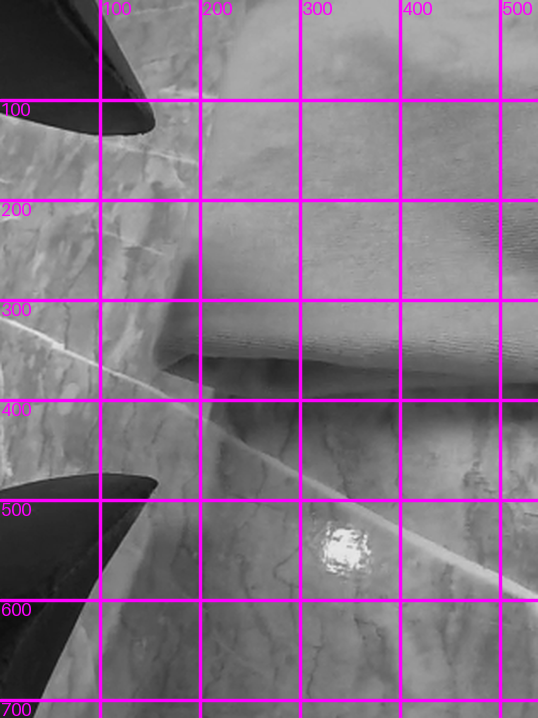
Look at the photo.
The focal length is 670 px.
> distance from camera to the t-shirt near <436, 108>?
I'd estimate 6 inches.
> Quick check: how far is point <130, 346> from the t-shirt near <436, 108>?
4 inches
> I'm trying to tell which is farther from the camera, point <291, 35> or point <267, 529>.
Looks like point <291, 35>.
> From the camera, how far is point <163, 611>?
6 inches, roughly.
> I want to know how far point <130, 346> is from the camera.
Somewhere near 7 inches.
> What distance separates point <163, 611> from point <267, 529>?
That's roughly 1 inch.
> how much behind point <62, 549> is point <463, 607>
I'd say 1 inch.
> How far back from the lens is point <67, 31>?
That's 4 inches.
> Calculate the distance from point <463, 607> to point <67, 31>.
It comes to 5 inches.
